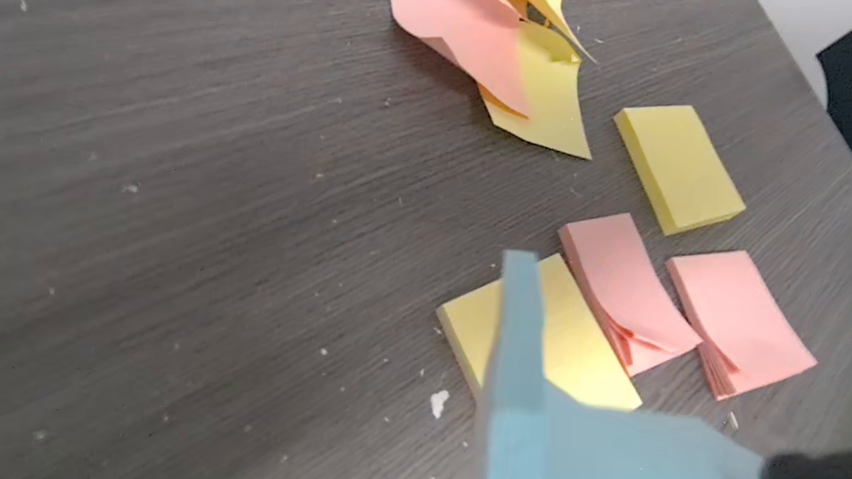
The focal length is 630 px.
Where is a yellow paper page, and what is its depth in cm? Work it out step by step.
Position in the image: (676, 160)
Edge pixels: (654, 108), (707, 224)
Size in pixels = sqrt((707 - 654)^2 + (224 - 108)^2) = 128 px
Real size ≈ 7.6 cm
Depth = focal length * real size / size in pixels = 630 * 7.6 / 128 = 37.4 cm
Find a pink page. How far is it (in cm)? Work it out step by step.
Position in the image: (644, 325)
Edge pixels: (587, 220), (666, 360)
Size in pixels = sqrt((666 - 587)^2 + (360 - 220)^2) = 161 px
Real size ≈ 7.6 cm
Depth = focal length * real size / size in pixels = 630 * 7.6 / 161 = 29.7 cm
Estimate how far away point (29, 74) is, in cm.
20.8
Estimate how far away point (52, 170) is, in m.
0.201
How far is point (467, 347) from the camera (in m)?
0.256
